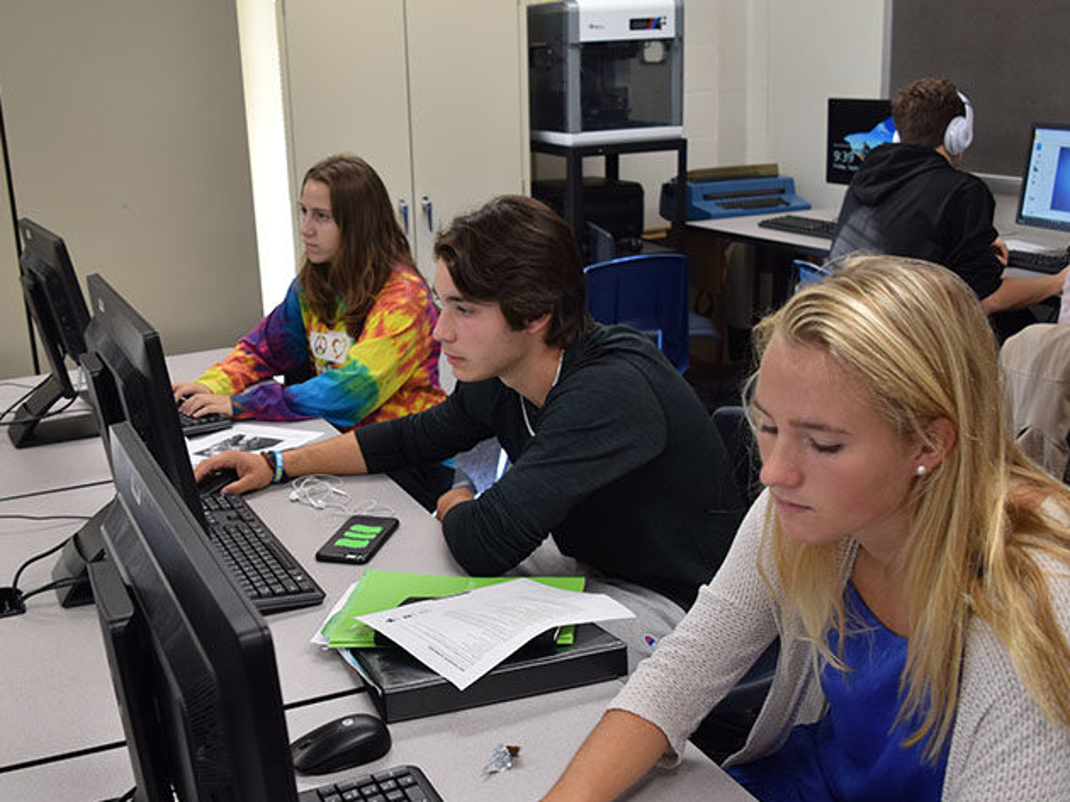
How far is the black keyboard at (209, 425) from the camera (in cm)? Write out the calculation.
Edges: (180, 423), (232, 424)
Real size ~ 11.4 cm
Apparent size = sqrt((232 - 180)**2 + (424 - 423)**2) = 52 px
Focal length ~ 1220 px
Distance from the camera = focal length * real size / apparent size = 1220 * 11.4 / 52 = 267.5 cm
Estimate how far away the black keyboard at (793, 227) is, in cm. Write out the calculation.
Edges: (764, 219), (836, 231)
Real size ~ 27.7 cm
Apparent size = sqrt((836 - 764)**2 + (231 - 219)**2) = 73 px
Distance from the camera = focal length * real size / apparent size = 1220 * 27.7 / 73 = 462.9 cm
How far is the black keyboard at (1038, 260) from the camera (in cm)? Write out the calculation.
Edges: (1008, 261), (1069, 263)
Real size ~ 18.8 cm
Apparent size = sqrt((1069 - 1008)**2 + (263 - 261)**2) = 61 px
Distance from the camera = focal length * real size / apparent size = 1220 * 18.8 / 61 = 376.0 cm
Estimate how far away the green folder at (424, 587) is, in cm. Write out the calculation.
Edges: (324, 646), (582, 577)
Real size ~ 36.0 cm
Apparent size = sqrt((582 - 324)**2 + (646 - 577)**2) = 267 px
Distance from the camera = focal length * real size / apparent size = 1220 * 36.0 / 267 = 164.5 cm
